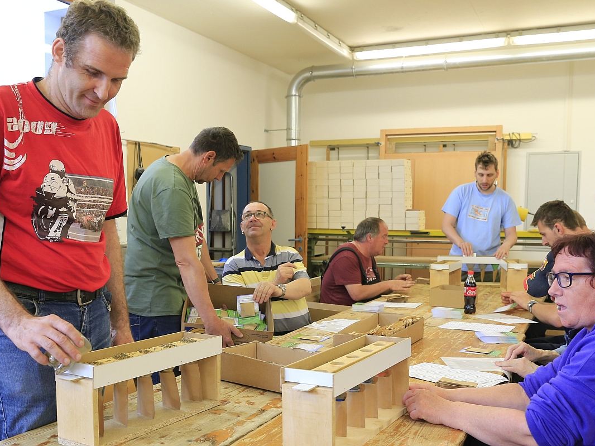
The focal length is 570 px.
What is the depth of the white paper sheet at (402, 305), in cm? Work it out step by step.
Edges: (382, 303), (421, 304)
True size ≈ 23.0 cm
Size in pixels = √((421 - 382)² + (304 - 303)²) = 39 px
Distance from the camera = focal length · true size / size in pixels = 570 · 23.0 / 39 = 336.2 cm
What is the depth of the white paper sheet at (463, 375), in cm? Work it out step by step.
Edges: (409, 366), (502, 382)
True size ≈ 30.6 cm
Size in pixels = √((502 - 409)² + (382 - 366)²) = 94 px
Distance from the camera = focal length · true size / size in pixels = 570 · 30.6 / 94 = 185.6 cm
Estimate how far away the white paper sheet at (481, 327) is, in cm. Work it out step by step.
Edges: (442, 324), (512, 329)
True size ≈ 33.5 cm
Size in pixels = √((512 - 442)² + (329 - 324)²) = 70 px
Distance from the camera = focal length · true size / size in pixels = 570 · 33.5 / 70 = 272.8 cm
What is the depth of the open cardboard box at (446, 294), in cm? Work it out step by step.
Edges: (429, 296), (463, 296)
True size ≈ 19.9 cm
Size in pixels = 463 - 429 = 34 px
Distance from the camera = focal length · true size / size in pixels = 570 · 19.9 / 34 = 333.6 cm
